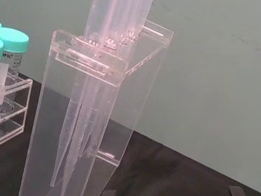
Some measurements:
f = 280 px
**Question:** Estimate the distance from the camera to the pipette rack seen at (88,144).
**Answer:** 18.6 cm.

**Question:** distance from camera to pixel (248,106)?
**Answer:** 72.7 cm.

**Question:** Is pixel (253,145) less than 200 cm out from the lens?
**Answer:** Yes.

